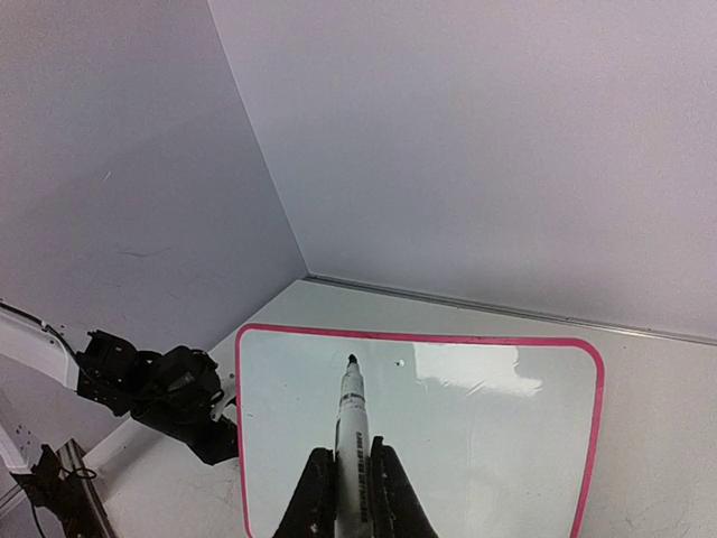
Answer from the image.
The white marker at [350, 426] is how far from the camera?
4.1 inches.

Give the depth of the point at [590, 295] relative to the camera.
21.8 inches.

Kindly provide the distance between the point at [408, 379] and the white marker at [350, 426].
8.1 inches.

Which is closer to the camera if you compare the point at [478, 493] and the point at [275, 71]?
The point at [478, 493].

